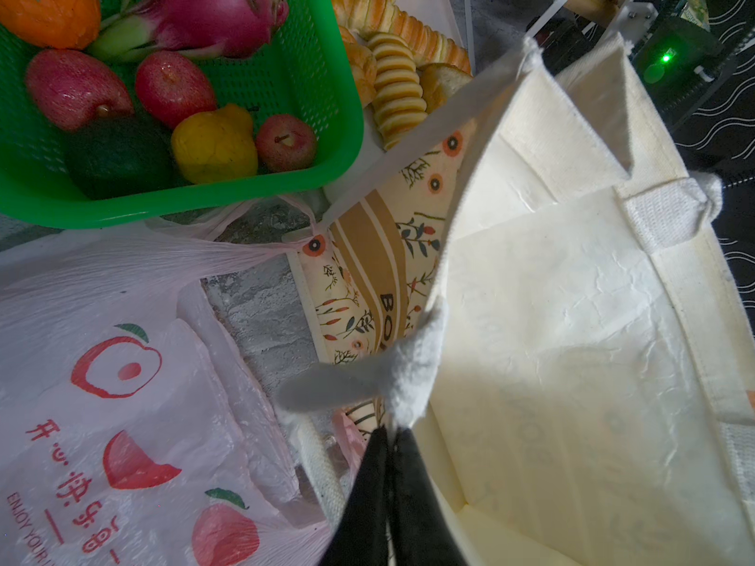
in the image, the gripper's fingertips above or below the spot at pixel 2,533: above
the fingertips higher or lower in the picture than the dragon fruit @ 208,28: lower
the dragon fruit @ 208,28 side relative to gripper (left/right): left
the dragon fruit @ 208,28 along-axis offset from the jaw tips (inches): 11
